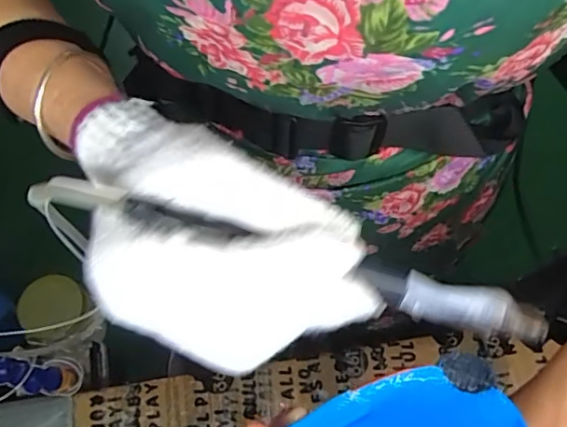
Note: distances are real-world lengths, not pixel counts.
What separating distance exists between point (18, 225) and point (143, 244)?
149.3 cm

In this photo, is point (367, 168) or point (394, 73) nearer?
point (394, 73)

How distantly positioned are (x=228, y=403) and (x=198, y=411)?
0.103ft

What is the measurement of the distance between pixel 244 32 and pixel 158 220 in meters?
0.085

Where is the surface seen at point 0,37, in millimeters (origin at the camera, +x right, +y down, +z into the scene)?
(-166, -103, 304)

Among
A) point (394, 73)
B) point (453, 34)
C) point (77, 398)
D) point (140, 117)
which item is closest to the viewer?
point (453, 34)

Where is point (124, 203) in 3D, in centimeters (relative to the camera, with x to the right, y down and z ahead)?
(-6.1, -0.4, 19.9)

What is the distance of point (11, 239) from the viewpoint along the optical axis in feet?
4.820

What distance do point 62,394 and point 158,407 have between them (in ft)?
0.334

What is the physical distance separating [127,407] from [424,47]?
477 millimetres

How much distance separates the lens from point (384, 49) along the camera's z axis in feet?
0.670

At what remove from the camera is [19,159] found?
5.079ft

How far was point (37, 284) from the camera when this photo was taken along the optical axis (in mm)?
618

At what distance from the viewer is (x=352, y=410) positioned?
23.2 centimetres

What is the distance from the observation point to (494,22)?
0.623 feet

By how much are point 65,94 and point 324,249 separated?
6.83 inches

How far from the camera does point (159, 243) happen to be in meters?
0.190

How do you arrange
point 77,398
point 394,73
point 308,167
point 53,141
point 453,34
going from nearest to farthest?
point 453,34
point 394,73
point 53,141
point 308,167
point 77,398

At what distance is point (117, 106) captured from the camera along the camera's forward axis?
25.6 cm

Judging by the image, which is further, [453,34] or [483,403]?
[483,403]

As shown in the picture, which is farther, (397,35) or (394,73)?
(394,73)

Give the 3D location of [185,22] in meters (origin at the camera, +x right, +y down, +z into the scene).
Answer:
(-0.042, -0.082, 0.224)

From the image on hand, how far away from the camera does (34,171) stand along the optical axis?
5.265ft
